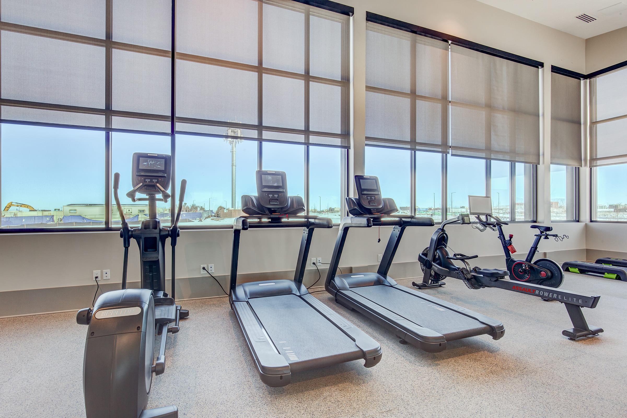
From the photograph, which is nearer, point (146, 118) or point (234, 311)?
point (234, 311)

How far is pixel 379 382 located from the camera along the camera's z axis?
2.08m

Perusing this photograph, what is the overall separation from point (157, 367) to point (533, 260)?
268 inches

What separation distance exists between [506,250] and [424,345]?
2.94 metres

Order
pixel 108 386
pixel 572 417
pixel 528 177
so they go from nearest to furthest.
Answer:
pixel 108 386 < pixel 572 417 < pixel 528 177

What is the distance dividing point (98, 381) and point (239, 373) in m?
0.99

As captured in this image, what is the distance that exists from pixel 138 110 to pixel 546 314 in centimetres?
525

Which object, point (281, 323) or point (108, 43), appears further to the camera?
point (108, 43)

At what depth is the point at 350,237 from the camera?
4.61 metres

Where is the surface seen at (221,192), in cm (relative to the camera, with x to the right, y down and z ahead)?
(-126, -23, 423)

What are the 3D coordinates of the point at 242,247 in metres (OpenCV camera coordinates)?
(-0.94, 0.50, 4.07)

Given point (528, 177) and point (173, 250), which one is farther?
point (528, 177)

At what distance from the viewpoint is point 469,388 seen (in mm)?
2000

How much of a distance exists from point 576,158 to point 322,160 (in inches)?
237

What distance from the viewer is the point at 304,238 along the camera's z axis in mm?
3779

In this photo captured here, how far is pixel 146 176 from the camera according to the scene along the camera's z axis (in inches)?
116

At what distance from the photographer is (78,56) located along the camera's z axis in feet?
11.7

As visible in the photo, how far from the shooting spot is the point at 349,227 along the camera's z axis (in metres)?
4.06

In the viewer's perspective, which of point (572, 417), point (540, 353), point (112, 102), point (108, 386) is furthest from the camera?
point (112, 102)

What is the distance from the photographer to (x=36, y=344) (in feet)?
8.64

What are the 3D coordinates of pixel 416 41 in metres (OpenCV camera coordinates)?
(1.75, -2.83, 5.24)

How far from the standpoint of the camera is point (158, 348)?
248 cm

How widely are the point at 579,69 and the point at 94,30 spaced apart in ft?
29.9
